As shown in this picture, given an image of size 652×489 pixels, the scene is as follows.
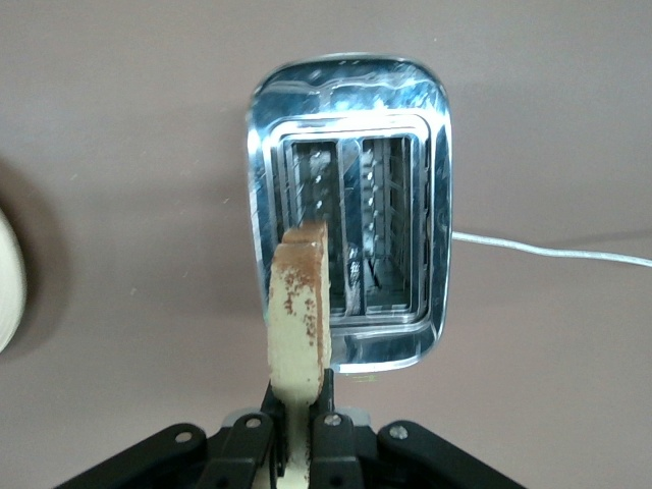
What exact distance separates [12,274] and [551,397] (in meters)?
0.723

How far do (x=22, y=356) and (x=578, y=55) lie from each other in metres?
0.790

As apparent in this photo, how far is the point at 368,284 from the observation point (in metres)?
0.365

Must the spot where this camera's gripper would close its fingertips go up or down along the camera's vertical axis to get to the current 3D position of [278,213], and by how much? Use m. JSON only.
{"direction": "up", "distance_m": 0.084}

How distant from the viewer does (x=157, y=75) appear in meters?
0.440

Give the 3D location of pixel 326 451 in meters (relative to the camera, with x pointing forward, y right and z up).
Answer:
(0.100, 0.000, -0.052)

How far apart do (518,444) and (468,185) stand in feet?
1.300

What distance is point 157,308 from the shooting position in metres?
0.514

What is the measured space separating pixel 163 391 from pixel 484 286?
460 mm

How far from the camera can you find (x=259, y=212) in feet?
0.982

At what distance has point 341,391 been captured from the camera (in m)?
0.551

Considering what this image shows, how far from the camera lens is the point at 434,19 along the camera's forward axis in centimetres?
42.7

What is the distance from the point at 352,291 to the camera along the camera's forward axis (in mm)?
324

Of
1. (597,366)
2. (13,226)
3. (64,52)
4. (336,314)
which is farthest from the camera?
(597,366)

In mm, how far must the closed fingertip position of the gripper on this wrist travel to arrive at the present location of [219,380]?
424

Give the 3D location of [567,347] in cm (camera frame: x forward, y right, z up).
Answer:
(53.5, 32.8, -13.9)

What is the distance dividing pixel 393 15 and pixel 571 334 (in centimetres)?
46.3

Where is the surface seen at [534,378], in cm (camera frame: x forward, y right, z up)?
(54.7, 28.8, -18.5)

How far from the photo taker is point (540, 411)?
561mm

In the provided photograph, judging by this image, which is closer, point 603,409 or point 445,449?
point 445,449

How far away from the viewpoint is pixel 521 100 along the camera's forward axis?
1.473ft

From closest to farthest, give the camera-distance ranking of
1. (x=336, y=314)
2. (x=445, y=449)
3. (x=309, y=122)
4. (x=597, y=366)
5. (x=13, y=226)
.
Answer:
(x=445, y=449)
(x=309, y=122)
(x=336, y=314)
(x=13, y=226)
(x=597, y=366)

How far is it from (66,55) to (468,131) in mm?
461

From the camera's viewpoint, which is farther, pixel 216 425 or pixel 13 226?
pixel 216 425

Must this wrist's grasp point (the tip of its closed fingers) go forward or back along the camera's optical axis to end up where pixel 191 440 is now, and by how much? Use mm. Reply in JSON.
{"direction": "back", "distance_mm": 55}

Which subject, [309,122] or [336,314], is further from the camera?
[336,314]

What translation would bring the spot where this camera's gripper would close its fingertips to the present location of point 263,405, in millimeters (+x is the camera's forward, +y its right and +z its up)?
(-33, -11, 7)
